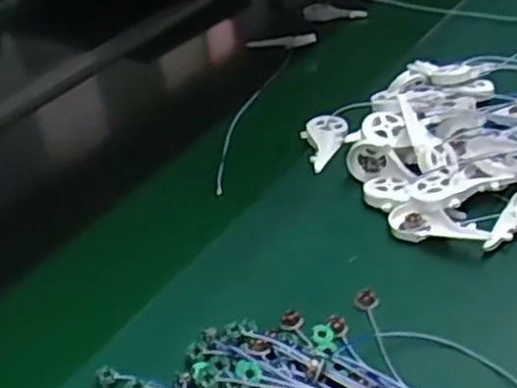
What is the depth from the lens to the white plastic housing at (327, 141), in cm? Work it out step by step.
Edges: (321, 115), (321, 172)
True span across the line of sight ≈ 6.1 cm
Span in pixels = 172 - 115 = 57 px
Focal length ≈ 730 px
Distance = focal length * true span / span in pixels = 730 * 6.1 / 57 = 78.1 cm
